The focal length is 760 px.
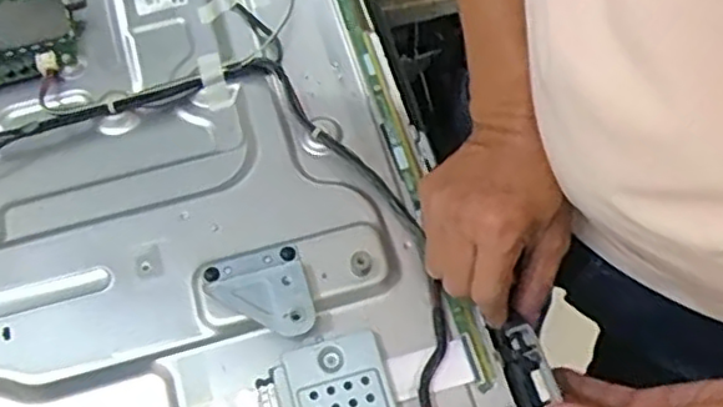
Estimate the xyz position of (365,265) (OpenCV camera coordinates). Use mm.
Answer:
(2, 36, 445)

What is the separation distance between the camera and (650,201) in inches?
12.24

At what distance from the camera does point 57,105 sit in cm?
50.1

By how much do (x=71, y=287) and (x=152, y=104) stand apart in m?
0.135

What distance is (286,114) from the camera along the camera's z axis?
1.659 feet

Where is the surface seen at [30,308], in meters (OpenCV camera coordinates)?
(-0.196, 0.062, 0.439)

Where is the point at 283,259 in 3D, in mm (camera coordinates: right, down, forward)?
(-47, 34, 455)

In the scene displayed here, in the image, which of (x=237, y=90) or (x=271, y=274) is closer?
(x=271, y=274)

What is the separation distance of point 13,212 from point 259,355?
0.185m

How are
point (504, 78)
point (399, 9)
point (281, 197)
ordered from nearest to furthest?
1. point (504, 78)
2. point (281, 197)
3. point (399, 9)

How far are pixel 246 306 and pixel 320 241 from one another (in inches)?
2.45

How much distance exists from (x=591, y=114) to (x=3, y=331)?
13.58 inches

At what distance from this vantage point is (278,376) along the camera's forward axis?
0.425 meters

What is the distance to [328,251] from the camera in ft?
1.505

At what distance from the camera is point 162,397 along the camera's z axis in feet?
1.397

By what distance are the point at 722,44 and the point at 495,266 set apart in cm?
18.0

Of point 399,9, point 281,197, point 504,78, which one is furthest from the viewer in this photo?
point 399,9

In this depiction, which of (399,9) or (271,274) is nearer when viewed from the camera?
(271,274)

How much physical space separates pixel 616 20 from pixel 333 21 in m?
0.279

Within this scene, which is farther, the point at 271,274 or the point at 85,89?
the point at 85,89

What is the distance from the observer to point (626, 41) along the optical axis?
288mm

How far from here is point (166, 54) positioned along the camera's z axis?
53.0 centimetres

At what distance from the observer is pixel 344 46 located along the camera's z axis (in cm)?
53.1
